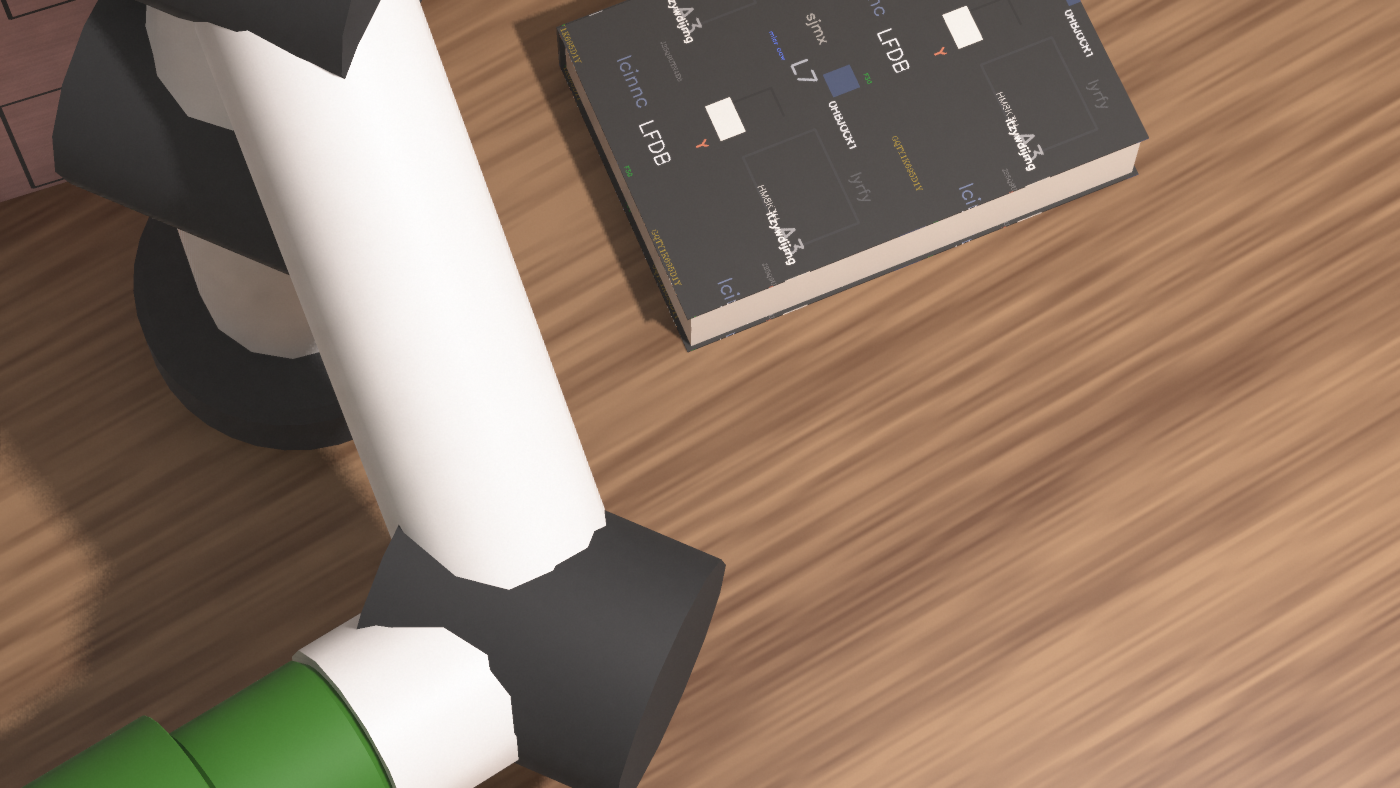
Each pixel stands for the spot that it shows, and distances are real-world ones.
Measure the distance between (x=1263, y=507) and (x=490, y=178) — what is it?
300mm

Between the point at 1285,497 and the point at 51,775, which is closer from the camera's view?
the point at 51,775

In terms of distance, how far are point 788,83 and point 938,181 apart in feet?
0.211

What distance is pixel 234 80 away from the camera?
43.09 inches

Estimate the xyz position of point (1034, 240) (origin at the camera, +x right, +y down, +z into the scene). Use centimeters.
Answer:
(12.0, -5.5, 134.5)

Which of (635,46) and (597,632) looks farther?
(635,46)

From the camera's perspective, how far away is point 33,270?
1.340m

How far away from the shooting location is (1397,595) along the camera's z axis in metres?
1.301

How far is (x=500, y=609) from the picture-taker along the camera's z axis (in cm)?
113.3

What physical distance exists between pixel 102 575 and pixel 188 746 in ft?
0.642

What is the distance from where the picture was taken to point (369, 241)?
43.31 inches

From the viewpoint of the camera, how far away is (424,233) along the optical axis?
3.618ft

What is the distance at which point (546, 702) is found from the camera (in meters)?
1.134

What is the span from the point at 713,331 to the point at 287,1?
301 mm

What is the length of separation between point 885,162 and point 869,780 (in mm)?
217

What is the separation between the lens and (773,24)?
1.335m

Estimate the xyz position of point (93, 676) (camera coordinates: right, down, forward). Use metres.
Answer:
(-0.209, 0.097, 1.290)

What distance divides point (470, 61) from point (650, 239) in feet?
0.337

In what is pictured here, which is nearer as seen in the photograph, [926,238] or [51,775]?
[51,775]

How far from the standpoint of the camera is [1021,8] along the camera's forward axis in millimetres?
1338

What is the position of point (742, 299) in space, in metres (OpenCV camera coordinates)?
(0.015, -0.033, 1.307)
